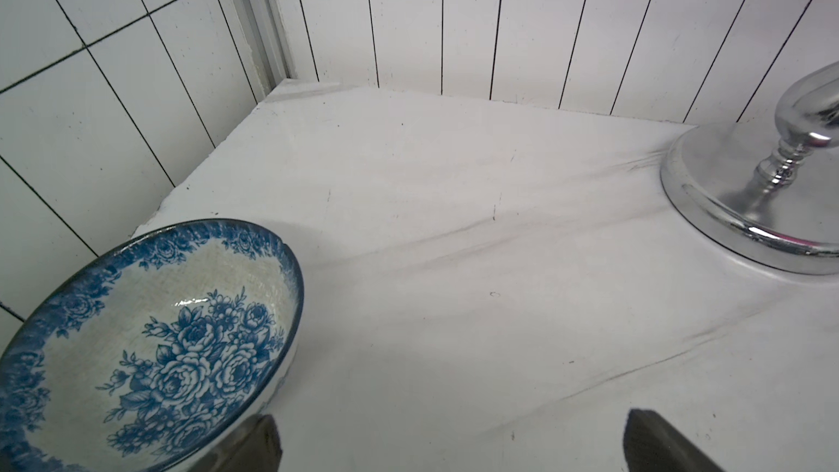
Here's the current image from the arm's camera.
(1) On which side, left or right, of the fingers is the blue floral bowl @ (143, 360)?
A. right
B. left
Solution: B
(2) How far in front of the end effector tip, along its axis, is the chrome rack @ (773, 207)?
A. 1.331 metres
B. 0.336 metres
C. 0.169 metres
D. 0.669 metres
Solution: C
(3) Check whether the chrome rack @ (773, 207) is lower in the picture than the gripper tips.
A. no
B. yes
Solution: A
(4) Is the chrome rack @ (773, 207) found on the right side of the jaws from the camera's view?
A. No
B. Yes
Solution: B
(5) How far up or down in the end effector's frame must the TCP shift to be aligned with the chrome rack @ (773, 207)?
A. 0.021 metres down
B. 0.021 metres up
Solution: A
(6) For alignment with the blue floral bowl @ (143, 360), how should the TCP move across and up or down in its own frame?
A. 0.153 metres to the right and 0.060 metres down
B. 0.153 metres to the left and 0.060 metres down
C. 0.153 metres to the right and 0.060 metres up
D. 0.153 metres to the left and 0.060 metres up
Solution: B
